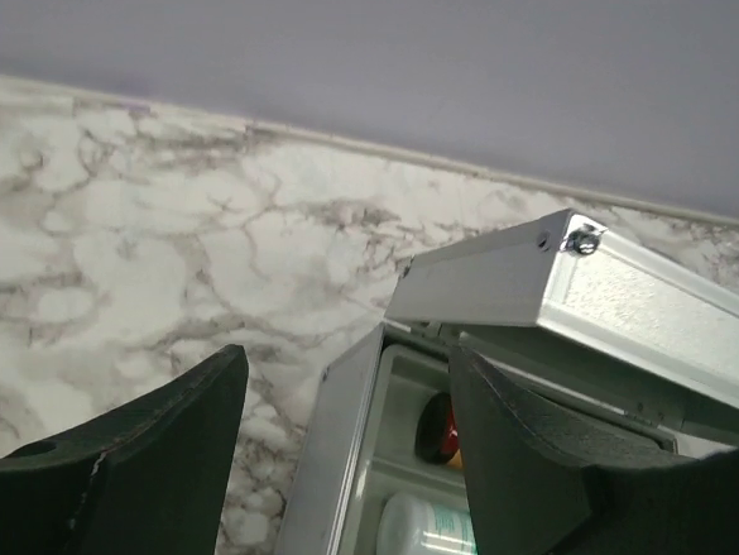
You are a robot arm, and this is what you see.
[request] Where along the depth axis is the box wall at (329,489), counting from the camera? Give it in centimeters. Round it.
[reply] roughly 28 cm
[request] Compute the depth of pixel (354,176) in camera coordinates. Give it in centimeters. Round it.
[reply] roughly 51 cm
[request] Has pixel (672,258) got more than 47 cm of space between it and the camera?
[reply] yes
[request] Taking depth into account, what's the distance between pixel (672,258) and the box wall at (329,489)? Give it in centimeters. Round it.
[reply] roughly 60 cm
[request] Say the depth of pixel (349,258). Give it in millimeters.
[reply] roughly 462 mm
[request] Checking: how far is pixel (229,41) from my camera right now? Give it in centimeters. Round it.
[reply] roughly 41 cm
